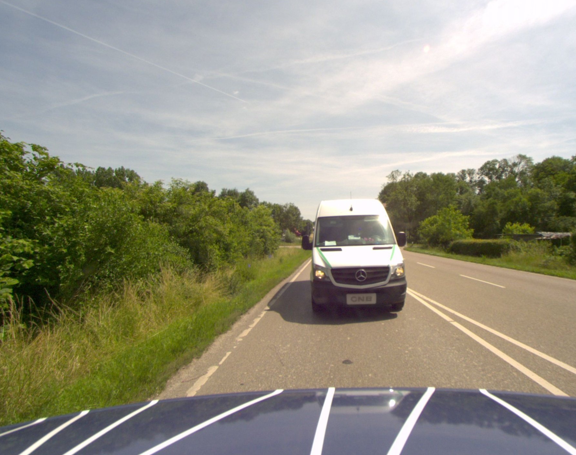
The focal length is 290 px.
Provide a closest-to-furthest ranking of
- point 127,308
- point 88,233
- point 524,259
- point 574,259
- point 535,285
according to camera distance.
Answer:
1. point 88,233
2. point 127,308
3. point 535,285
4. point 574,259
5. point 524,259

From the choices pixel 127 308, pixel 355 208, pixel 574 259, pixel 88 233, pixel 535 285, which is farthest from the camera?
pixel 574 259

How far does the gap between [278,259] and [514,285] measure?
50.9ft

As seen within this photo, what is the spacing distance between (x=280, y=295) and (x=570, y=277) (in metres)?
11.0

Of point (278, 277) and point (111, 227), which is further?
point (278, 277)

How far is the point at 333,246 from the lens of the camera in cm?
770

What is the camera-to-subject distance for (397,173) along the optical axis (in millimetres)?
62945

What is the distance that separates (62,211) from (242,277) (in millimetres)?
7610

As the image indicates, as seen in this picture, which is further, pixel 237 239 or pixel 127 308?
pixel 237 239

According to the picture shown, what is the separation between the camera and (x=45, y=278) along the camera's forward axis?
5814mm

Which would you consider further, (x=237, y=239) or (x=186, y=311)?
(x=237, y=239)

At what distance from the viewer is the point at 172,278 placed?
30.6 feet

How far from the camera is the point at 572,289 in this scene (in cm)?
800

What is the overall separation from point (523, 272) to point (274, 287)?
11.4m

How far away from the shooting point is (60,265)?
20.7 ft

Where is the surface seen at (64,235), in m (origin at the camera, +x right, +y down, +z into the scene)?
(-4.31, 0.17, 6.58)

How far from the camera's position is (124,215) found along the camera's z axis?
5.67 meters

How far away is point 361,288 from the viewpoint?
5604mm

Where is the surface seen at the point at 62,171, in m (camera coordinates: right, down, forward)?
(-3.93, -0.98, 6.03)

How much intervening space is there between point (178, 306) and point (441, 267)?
1264 cm

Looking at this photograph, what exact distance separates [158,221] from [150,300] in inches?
163

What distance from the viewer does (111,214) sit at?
5828 millimetres

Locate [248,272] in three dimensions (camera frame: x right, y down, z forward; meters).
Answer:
(-1.60, 2.00, 13.19)
